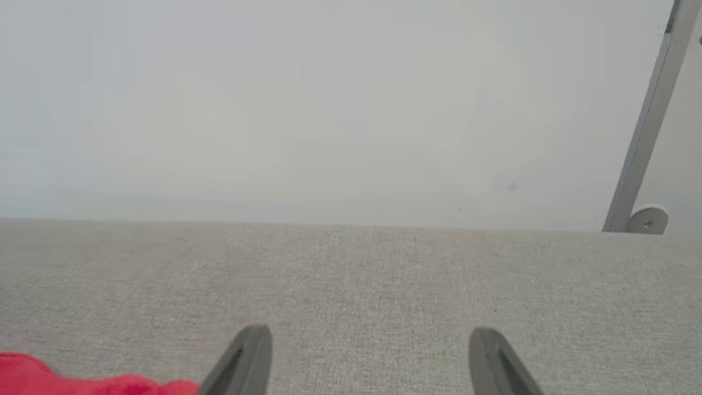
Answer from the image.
**please estimate depth for point (562, 96)
Reply in plain English.**
Maybe 17.9 inches.

**please estimate depth for point (35, 371)
Reply in plain English.**
Maybe 8.4 inches.

**please estimate depth for point (123, 88)
Reply in plain English.**
Maybe 19.1 inches.

**please estimate depth for point (118, 229)
Reply in plain English.**
Maybe 13.9 inches.

**please estimate depth for point (390, 289)
Reply in plain English.**
Maybe 10.7 inches.

**please estimate depth for point (217, 51)
Reply in plain English.**
Maybe 18.2 inches.

